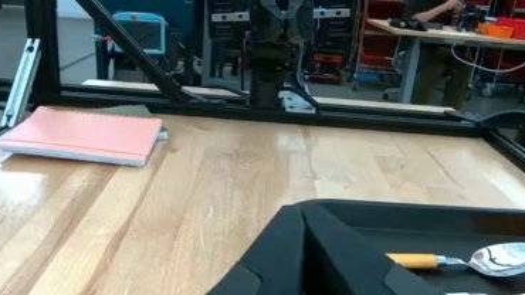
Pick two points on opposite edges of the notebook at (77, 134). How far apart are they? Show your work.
Physical size ≈ 18.0 cm
Endpoints: (15, 128), (153, 143)
Size in pixels = √((153 - 15)² + (143 - 128)²) = 139 px
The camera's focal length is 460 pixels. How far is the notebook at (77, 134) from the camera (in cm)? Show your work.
Distance from the camera = focal length · physical size / size in pixels = 460 · 18.0 / 139 = 59.6 cm
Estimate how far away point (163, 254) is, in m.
0.391
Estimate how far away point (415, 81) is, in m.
3.220
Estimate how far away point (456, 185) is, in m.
0.573
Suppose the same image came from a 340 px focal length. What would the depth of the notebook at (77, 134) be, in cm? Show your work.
Distance from the camera = focal length · physical size / size in pixels = 340 · 18.0 / 139 = 44.0 cm
